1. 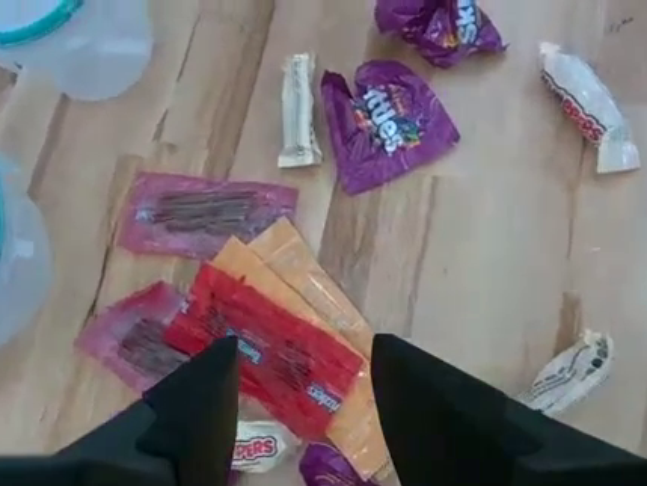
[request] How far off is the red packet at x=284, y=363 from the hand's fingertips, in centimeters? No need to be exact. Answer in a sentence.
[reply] The red packet at x=284, y=363 is 18 centimetres away.
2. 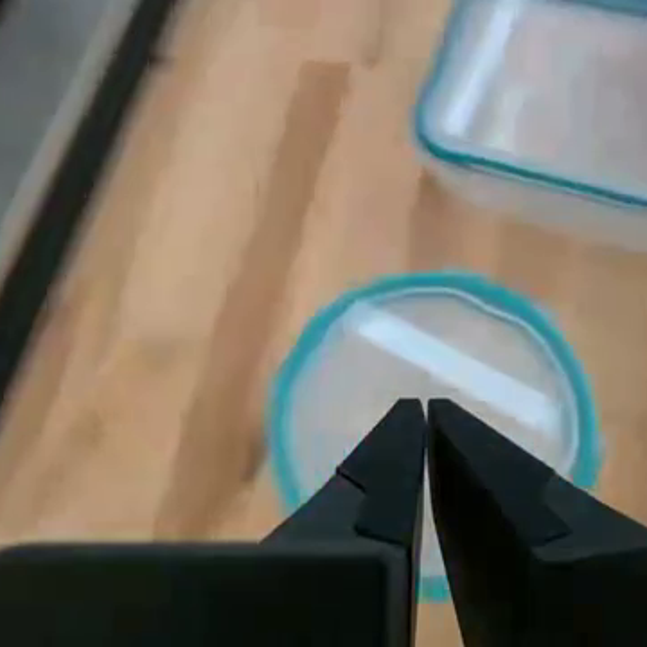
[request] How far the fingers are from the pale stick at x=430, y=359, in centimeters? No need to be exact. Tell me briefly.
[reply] Around 10 centimetres, I'd say.
